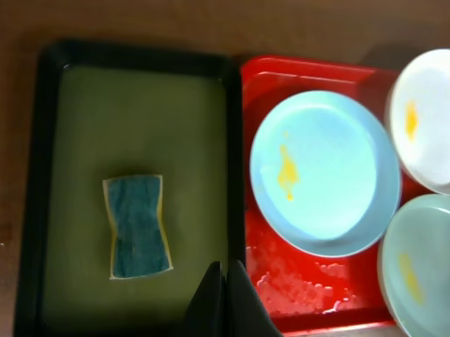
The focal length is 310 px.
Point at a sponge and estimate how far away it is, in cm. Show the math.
Pixel: (141, 258)
Endpoints: (130, 176), (142, 275)
Size in the image = √((142 − 130)² + (275 − 176)²) = 100 px
True size ≈ 8.9 cm
Distance from the camera = focal length × true size / size in the image = 310 × 8.9 / 100 = 27.6 cm
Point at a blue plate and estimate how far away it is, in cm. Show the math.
Pixel: (326, 172)
Endpoints: (293, 95), (356, 252)
Size in the image = √((356 − 293)² + (252 − 95)²) = 169 px
True size ≈ 18.7 cm
Distance from the camera = focal length × true size / size in the image = 310 × 18.7 / 169 = 34.3 cm
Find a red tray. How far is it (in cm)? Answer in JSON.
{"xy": [318, 291], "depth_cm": 33.6}
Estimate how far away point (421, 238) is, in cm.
37.2
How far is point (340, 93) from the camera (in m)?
0.383
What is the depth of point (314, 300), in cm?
33.3
